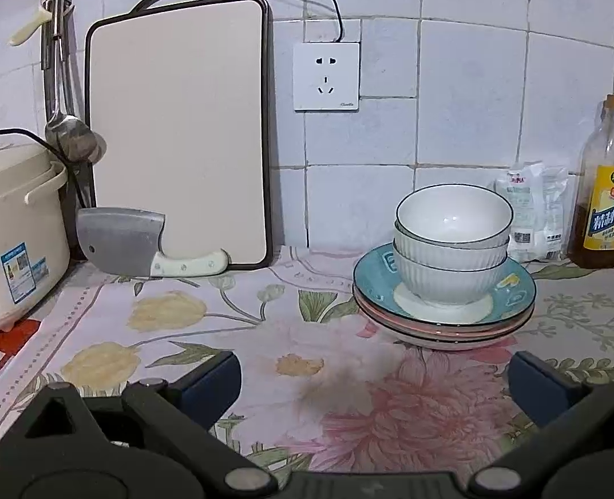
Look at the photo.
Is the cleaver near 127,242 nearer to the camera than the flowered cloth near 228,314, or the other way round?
the flowered cloth
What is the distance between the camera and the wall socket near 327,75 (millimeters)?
530 mm
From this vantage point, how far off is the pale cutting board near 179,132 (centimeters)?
54.7 cm
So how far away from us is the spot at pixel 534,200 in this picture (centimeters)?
53.4 cm
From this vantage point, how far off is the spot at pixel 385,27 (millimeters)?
500 mm
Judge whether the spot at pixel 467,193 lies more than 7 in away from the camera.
yes
